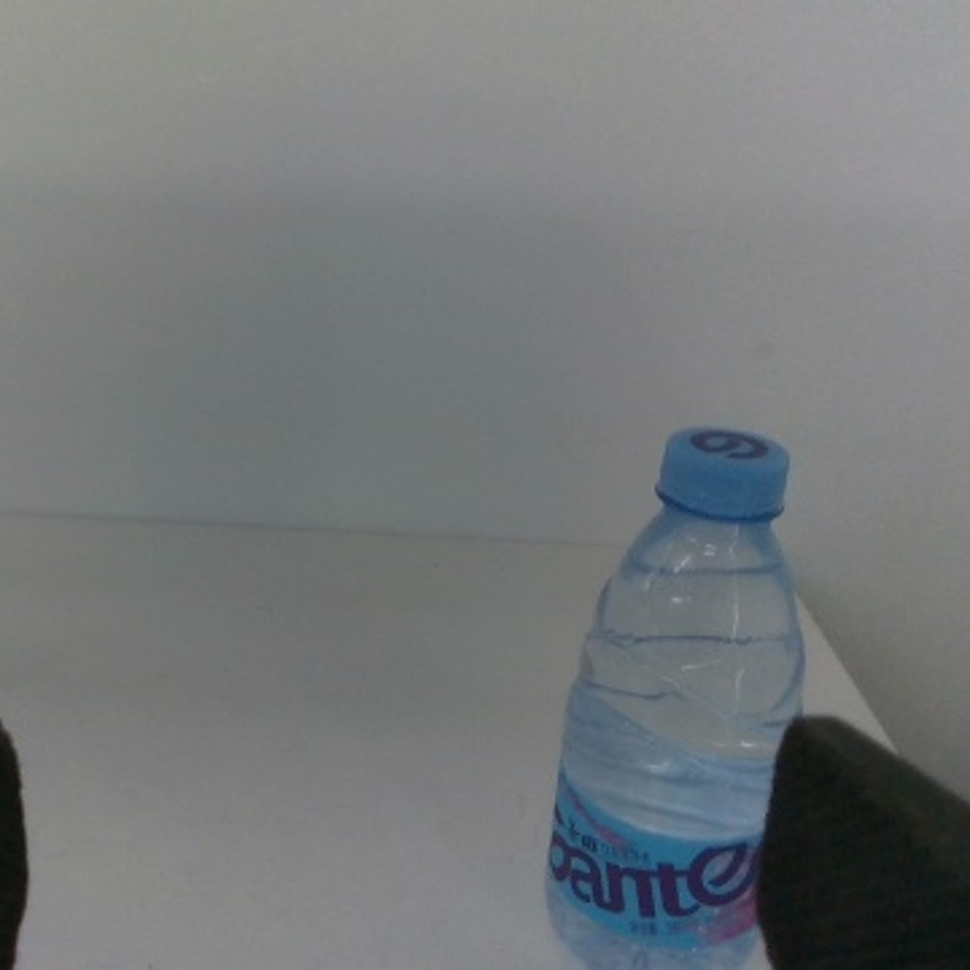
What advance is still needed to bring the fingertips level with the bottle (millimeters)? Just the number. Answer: 185
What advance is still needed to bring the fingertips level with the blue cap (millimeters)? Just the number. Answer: 192
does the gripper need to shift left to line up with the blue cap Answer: No
